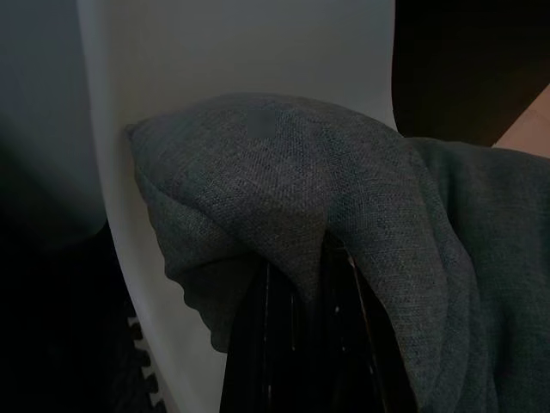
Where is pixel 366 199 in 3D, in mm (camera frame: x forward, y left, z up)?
(101, -25, 2)

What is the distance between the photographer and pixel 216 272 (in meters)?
0.107

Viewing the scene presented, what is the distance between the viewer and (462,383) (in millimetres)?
107

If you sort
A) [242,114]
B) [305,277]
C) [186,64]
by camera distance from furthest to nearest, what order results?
[186,64], [242,114], [305,277]

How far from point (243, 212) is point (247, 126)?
32mm

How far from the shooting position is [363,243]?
9.8cm

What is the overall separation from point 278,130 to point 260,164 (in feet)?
0.050

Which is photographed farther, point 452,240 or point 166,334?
point 166,334

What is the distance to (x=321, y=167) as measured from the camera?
0.099m

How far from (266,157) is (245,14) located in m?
0.259

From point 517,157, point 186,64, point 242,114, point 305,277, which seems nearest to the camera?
point 305,277

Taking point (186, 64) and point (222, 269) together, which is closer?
point (222, 269)

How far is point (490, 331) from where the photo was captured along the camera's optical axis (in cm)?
12.0

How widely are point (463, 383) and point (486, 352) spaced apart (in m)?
0.014

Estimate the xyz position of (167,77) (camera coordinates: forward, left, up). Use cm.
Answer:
(28.7, 9.1, 10.5)

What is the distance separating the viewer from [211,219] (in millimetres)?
92

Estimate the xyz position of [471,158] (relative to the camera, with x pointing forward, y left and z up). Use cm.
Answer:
(15.6, -8.6, 2.1)

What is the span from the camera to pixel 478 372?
109 millimetres

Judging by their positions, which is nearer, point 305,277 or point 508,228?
point 305,277

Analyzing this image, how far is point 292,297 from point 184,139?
2.44 inches

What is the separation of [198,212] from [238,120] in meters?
0.033

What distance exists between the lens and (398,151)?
0.118 m

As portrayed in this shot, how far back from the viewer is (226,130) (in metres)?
0.107
